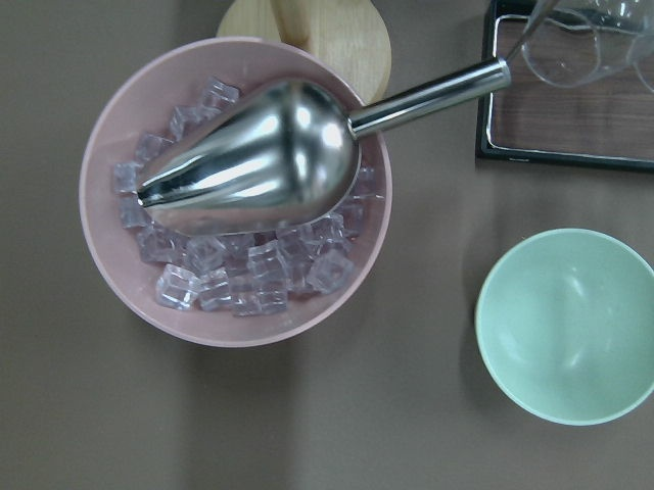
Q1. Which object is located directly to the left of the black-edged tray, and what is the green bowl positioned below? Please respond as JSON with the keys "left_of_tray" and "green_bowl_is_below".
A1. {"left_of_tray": "pink bowl", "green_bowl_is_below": "black-edged tray"}

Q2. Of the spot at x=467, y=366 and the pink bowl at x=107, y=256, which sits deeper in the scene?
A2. The spot at x=467, y=366

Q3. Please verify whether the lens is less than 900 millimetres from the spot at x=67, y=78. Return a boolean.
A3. True

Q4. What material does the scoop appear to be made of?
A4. The scoop appears to be made of shiny, polished metal.

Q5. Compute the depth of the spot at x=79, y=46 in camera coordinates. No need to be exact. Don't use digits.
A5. Four hundred twelve millimetres

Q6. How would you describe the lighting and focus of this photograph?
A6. Rather dim lighting, slightly soft focus.

